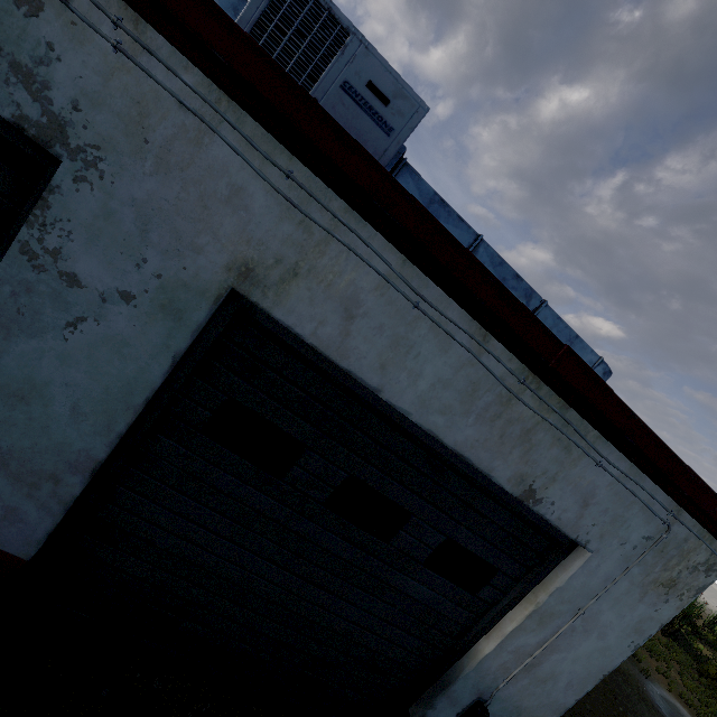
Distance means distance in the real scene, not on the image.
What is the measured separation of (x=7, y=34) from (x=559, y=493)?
14.2ft

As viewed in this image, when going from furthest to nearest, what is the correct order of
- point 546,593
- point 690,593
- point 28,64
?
point 690,593 > point 546,593 > point 28,64

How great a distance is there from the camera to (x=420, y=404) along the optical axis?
249 cm

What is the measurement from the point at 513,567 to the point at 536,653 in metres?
0.90

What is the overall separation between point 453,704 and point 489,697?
36 centimetres

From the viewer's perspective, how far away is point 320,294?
219cm

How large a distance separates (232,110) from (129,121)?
52 centimetres

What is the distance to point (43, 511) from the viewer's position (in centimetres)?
236

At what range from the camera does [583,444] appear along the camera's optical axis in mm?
2758

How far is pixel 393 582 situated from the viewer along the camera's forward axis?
3.13m

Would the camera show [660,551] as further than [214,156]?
Yes

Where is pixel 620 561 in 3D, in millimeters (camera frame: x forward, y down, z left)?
(3170, 1798, -2313)

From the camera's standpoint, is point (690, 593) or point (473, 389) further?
point (690, 593)

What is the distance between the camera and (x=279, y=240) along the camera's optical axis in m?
2.07

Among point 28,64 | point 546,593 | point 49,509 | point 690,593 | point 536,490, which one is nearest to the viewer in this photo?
point 28,64

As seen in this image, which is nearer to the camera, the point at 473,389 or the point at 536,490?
the point at 473,389

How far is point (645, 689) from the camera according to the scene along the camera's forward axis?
1273cm

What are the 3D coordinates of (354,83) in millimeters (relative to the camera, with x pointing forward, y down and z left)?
(2699, -2071, 30)

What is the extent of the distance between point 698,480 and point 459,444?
2.06 m

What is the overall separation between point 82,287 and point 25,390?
0.74 metres

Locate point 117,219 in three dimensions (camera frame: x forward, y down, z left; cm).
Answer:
(194, -75, 131)

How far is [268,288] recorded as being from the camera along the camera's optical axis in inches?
84.3

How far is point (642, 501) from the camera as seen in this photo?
297 cm
